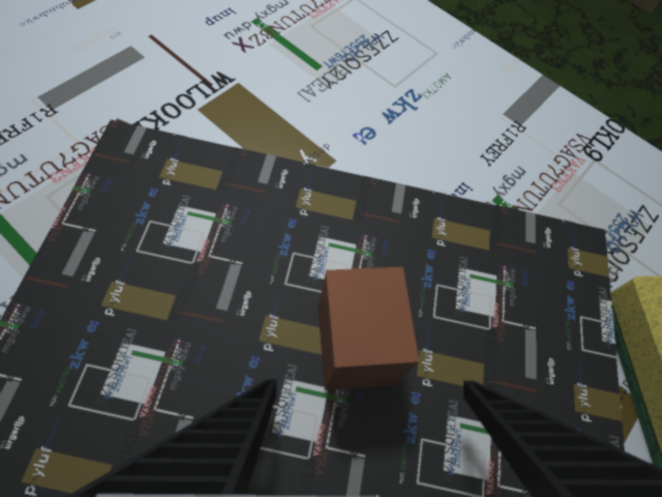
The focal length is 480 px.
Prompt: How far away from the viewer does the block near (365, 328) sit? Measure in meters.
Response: It's roughly 0.160 m from the lens.

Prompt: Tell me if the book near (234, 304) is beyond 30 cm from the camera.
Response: No.

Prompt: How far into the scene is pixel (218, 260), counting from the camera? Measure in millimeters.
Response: 207 mm or so.

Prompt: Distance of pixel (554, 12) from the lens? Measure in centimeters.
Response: 154.7 cm or so.

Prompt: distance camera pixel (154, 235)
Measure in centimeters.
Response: 20.9 cm or so.

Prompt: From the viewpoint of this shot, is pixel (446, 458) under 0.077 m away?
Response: No.

